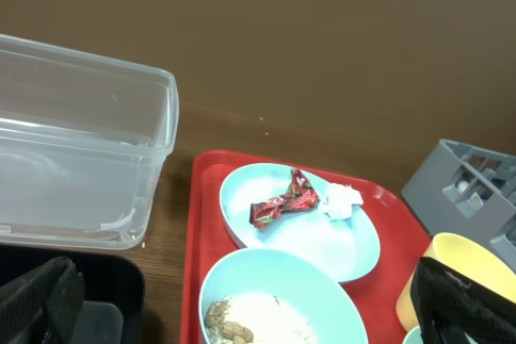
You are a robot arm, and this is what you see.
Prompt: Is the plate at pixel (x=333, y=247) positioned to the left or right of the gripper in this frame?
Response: right

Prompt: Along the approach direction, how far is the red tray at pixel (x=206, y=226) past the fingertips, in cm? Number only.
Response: 21.4

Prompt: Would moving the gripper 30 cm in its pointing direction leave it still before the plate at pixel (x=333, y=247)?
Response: No

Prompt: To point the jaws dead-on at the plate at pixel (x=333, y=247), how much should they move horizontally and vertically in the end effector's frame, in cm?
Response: right 9.4, down 18.7

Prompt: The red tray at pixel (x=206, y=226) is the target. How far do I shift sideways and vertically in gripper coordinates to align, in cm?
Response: left 4.1, down 15.0

